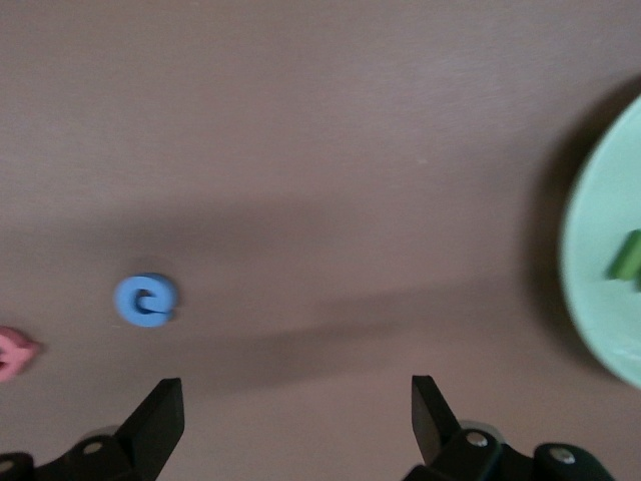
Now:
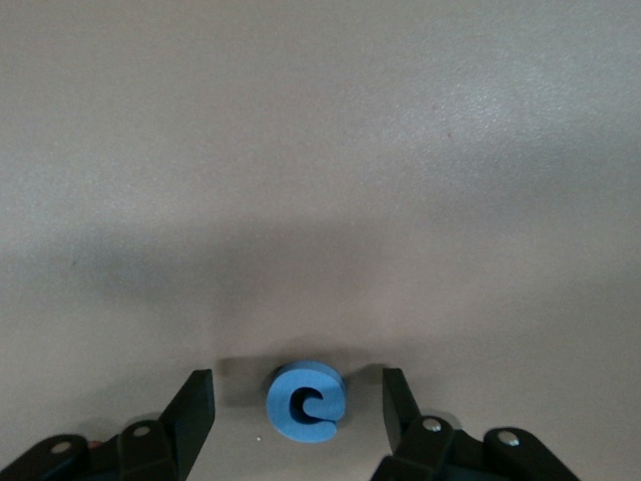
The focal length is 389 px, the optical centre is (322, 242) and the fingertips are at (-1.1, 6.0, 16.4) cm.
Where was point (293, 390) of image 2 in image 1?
[133, 290]
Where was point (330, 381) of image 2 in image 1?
[159, 287]
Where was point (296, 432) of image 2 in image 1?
[136, 319]
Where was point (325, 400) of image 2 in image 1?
[155, 298]
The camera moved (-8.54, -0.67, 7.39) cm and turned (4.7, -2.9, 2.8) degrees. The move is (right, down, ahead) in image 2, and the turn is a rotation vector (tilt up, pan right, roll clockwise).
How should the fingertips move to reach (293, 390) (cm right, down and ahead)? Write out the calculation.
In image 1: (133, 290)
Lens distortion: small
Without the rotation = (133, 290) rotated by (-4.7, 2.9, -2.8) degrees = (158, 330)
Shift in x = 158 - 293 = -135 px
Pixels from centre = 158 - 322 = -164 px
Depth = (focal length × move right - pixels from centre × move ahead) / shift = (389 × (-8.54) - (-164) × 7.39) / (-135) = (-3322.06 - (-1211.96)) / (-135) = -2110.1 / (-135) = 15.6 cm
Right of the camera = (x - centre x) × depth / focal length = (293 - 322) × 15.6 / 389 = -1.2 cm
Down from the camera = (y - centre y) × depth / focal length = (390 - 242) × 15.6 / 389 = 5.9 cm
Offset = (right, down, depth) - fingertips = (-1.2, 5.9, 15.6) - (-1.1, 6.0, 16.4) = (-0.1, -0.1, -0.8) cm
Would closing now pinch that exact spot? yes
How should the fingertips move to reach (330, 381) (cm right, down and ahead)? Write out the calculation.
In image 1: (159, 287)
Lens distortion: small
Without the rotation = (159, 287) rotated by (-4.7, 2.9, -2.8) degrees = (183, 326)
Shift in x = 183 - 330 = -147 px
Pixels from centre = 183 - 322 = -139 px
Depth = (focal length × move right - pixels from centre × move ahead) / shift = (389 × (-8.54) - (-139) × 7.39) / (-147) = (-3322.06 - (-1027.21)) / (-147) = -2294.85 / (-147) = 15.6 cm
Right of the camera = (x - centre x) × depth / focal length = (330 - 322) × 15.6 / 389 = 0.3 cm
Down from the camera = (y - centre y) × depth / focal length = (381 - 242) × 15.6 / 389 = 5.6 cm
Offset = (right, down, depth) - fingertips = (0.3, 5.6, 15.6) - (-1.1, 6.0, 16.4) = (1.4, -0.4, -0.8) cm
Would closing now pinch that exact spot? yes
